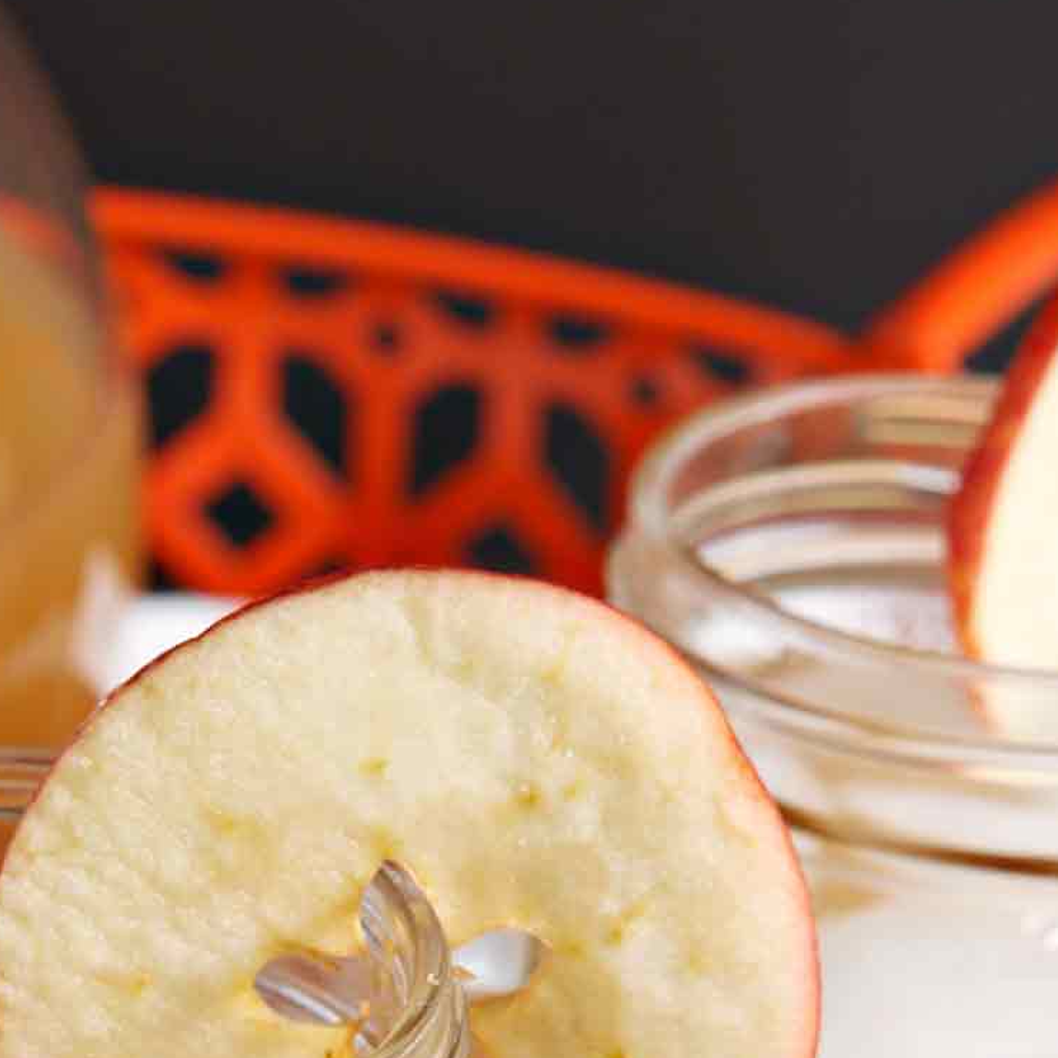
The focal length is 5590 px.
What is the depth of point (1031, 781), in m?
0.500
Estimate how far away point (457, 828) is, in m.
0.444
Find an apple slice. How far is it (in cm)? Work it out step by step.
Pixel: (490, 835)
Endpoints: (16, 835), (811, 990)
Size in the image = sqrt((811 - 16)^2 + (990 - 835)^2) = 810 px
Physical size: about 6.4 cm
Distance = focal length * physical size / size in the image = 5590 * 6.4 / 810 = 44.2 cm
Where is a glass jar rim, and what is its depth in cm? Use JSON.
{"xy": [971, 721], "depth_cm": 50.7}
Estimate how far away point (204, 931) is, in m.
0.442
